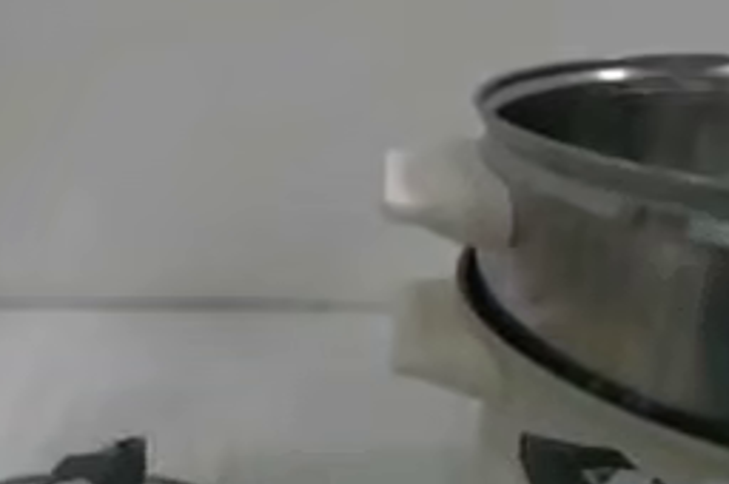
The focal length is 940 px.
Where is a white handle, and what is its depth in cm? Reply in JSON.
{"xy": [439, 189], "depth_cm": 33.2}
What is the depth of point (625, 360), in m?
0.280
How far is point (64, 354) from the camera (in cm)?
65.1
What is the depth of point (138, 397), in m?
0.592
